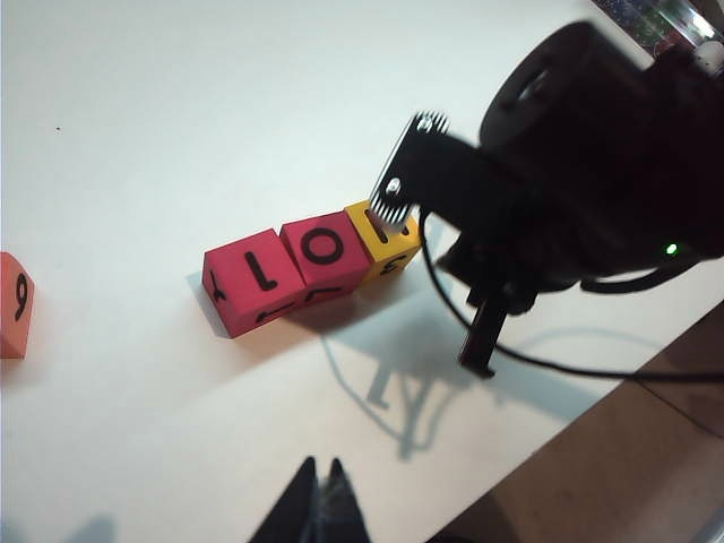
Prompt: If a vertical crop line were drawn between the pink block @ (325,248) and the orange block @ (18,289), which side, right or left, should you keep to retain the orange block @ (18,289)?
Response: left

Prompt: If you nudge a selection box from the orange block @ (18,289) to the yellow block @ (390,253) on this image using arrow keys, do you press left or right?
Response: right

